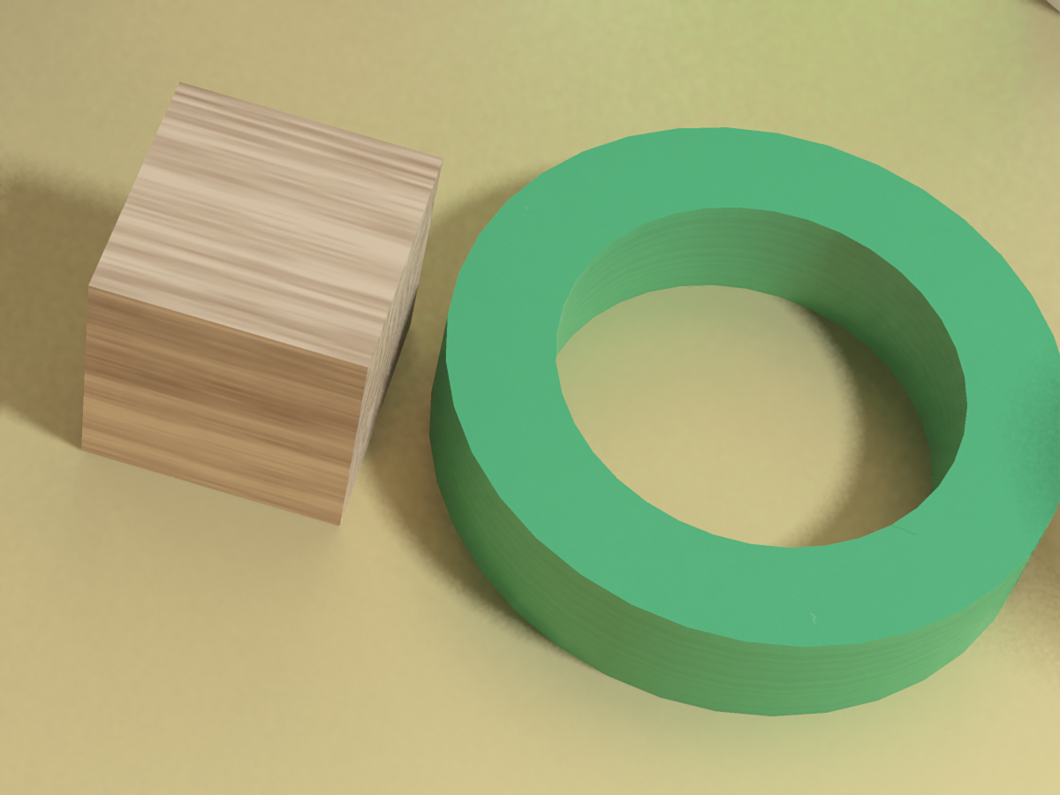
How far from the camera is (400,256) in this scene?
0.481 m

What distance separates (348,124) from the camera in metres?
0.561

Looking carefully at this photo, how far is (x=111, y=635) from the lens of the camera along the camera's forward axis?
0.485 m

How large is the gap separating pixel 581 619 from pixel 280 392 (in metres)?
0.065

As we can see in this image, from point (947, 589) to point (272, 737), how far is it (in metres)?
0.119

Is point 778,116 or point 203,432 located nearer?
point 203,432

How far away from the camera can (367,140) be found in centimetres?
49.5

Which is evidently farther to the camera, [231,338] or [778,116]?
[778,116]

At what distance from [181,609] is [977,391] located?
14.9 centimetres

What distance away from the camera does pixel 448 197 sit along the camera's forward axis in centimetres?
55.4

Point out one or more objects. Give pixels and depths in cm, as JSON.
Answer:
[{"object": "cube", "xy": [255, 302], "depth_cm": 47.1}]

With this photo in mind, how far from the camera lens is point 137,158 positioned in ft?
1.798

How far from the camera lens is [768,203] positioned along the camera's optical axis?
534 mm

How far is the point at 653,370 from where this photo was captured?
1.762 ft

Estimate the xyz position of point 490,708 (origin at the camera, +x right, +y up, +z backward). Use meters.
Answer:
(-0.007, -0.054, -0.488)

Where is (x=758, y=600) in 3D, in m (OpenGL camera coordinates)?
(0.039, -0.035, -0.481)

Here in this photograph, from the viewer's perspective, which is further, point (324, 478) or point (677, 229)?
point (677, 229)

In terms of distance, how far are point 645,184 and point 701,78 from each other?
0.059m
